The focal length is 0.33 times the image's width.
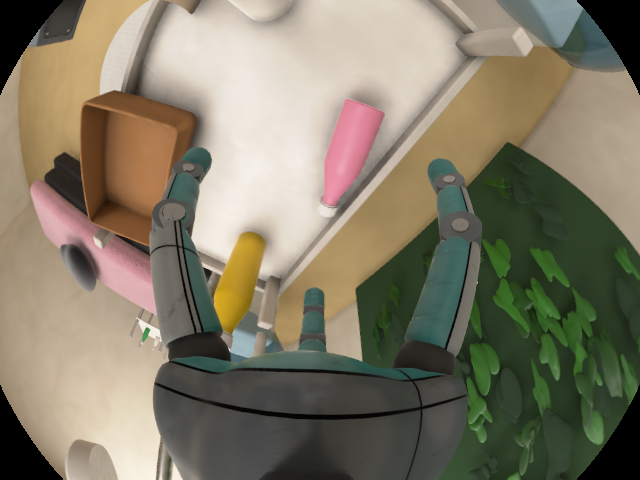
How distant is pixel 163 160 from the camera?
28.7cm

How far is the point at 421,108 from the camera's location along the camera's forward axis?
0.820ft

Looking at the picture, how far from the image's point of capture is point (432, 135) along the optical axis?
36.37 inches

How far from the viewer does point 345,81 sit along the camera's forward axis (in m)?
0.234

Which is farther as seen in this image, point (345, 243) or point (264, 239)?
point (345, 243)

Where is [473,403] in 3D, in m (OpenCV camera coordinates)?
(0.565, 0.602, 0.463)

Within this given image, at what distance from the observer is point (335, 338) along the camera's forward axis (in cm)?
187.3

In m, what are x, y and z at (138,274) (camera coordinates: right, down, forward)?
(-1.043, 0.198, 0.891)

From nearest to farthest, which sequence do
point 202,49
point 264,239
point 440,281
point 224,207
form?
point 440,281 < point 202,49 < point 224,207 < point 264,239

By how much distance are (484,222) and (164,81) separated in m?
1.288

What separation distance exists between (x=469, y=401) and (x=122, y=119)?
1.256m

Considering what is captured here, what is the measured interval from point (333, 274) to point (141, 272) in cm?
135.3

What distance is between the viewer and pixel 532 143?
2.507 feet

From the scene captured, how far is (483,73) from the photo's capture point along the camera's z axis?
2.074 ft

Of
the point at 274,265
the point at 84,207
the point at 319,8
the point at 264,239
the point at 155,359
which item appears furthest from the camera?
the point at 155,359

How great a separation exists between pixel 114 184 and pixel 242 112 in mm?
327

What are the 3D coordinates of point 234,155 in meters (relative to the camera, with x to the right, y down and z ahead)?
(-0.139, -0.138, 0.307)

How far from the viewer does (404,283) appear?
1.219 metres

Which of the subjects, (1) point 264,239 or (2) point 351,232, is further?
(2) point 351,232

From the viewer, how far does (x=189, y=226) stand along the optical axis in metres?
0.066

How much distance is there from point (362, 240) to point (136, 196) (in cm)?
128.4

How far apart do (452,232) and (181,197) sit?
0.105m

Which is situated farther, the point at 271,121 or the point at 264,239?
the point at 264,239
